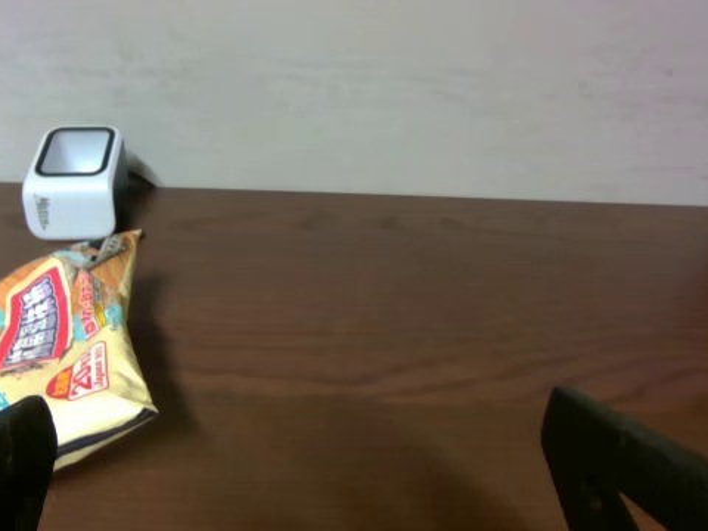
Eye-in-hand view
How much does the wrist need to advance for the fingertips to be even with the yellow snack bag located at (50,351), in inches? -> 6.2 in
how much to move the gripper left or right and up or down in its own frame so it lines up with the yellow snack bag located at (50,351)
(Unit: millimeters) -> left by 140 mm, down by 90 mm
